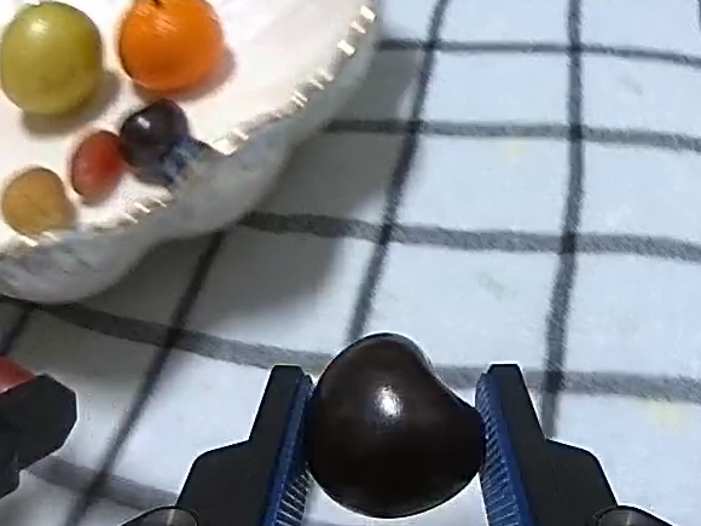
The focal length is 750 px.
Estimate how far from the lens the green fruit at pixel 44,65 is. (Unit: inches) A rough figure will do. 11 inches.
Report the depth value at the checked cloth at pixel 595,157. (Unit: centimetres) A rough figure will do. 26 centimetres.
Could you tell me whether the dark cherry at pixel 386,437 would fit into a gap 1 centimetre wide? Nope.
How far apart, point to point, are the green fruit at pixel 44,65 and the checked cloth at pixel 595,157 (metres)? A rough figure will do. 0.21 metres.
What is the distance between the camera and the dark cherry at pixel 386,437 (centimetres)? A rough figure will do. 10 centimetres.
